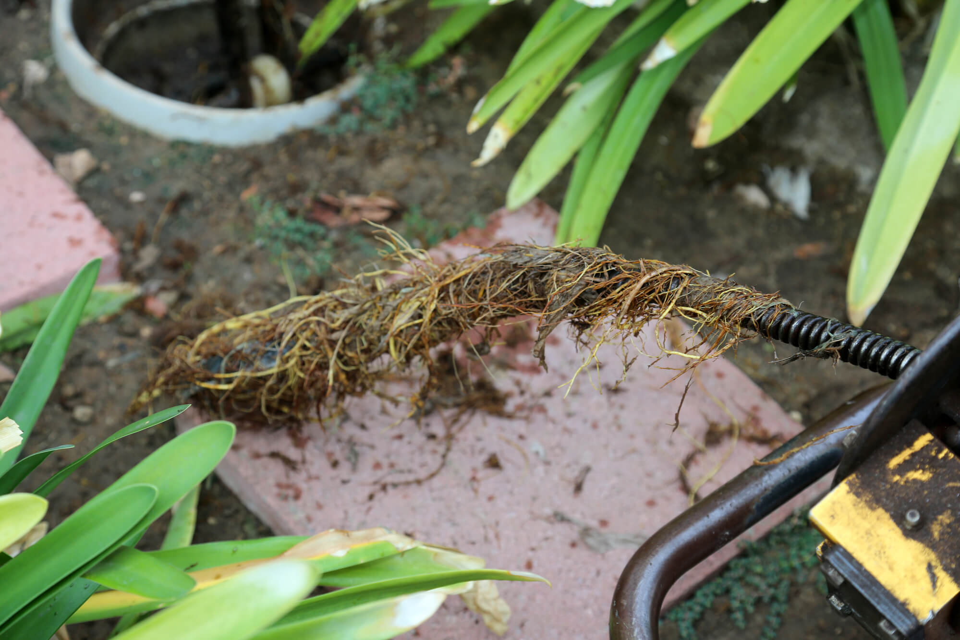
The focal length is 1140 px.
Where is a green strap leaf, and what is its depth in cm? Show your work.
Location: (394, 591)
Edge pixels: (277, 624), (542, 578)
Size in pixels = sqrt((542 - 277)**2 + (624 - 578)**2) = 269 px
True size ~ 18.7 cm
Depth = focal length * true size / size in pixels = 1140 * 18.7 / 269 = 79.2 cm
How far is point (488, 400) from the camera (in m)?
1.137
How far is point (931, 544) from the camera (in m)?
0.652
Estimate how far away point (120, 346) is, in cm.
123.5
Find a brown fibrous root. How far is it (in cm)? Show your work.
Location: (439, 314)
Edge pixels: (141, 391), (789, 304)
Size in pixels = sqrt((789 - 141)**2 + (391 - 304)**2) = 654 px
True size ~ 55.5 cm
Depth = focal length * true size / size in pixels = 1140 * 55.5 / 654 = 96.7 cm
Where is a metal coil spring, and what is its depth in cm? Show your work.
Location: (836, 340)
Edge pixels: (754, 317), (911, 361)
Size in pixels = sqrt((911 - 754)**2 + (361 - 317)**2) = 163 px
True size ~ 10.4 cm
Depth = focal length * true size / size in pixels = 1140 * 10.4 / 163 = 72.7 cm
